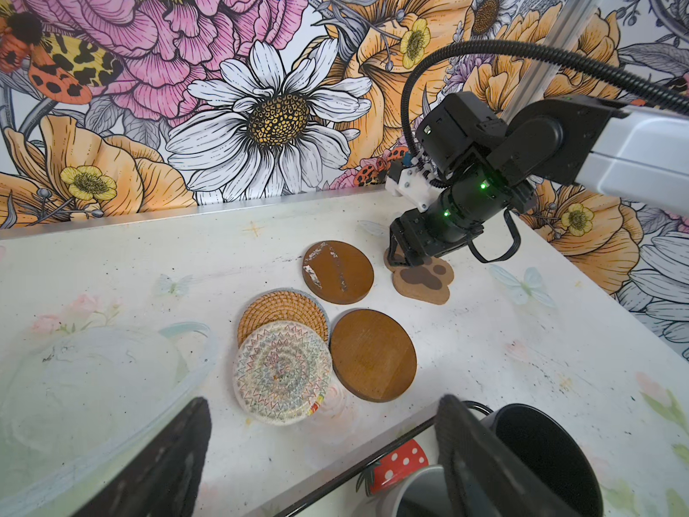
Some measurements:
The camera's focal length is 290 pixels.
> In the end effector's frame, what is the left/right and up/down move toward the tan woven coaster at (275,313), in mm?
59 millimetres to the left, 146 millimetres down
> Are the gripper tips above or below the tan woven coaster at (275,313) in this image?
below
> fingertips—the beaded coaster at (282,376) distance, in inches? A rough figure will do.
~9 inches
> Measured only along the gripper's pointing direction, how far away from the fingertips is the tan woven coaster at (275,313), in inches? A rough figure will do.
~9 inches
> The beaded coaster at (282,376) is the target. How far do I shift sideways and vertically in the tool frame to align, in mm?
44 millimetres to the left, 167 millimetres down
